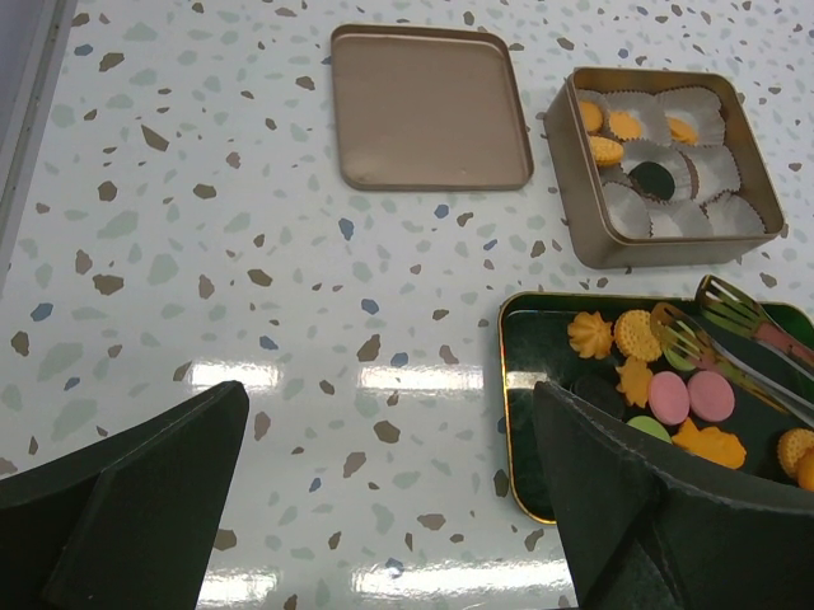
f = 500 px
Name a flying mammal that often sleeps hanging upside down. A bat is a flying mammal that often sleeps hanging upside down.
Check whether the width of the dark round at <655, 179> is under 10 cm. Yes
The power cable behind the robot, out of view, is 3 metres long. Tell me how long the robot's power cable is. The power cable is 3 metres long.
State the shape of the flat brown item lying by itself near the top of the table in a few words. A square with rounded corners
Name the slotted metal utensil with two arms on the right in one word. Tongs
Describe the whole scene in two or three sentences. A pale speckled table holds a dark green tray of assorted cookies with metal tongs lying across it. Behind the tray is an open brown tin with paper cups, some of them holding cookies, and a flat brown piece that looks like its lid lies to the left. Two dark gripper fingers reach in from the bottom of the view.
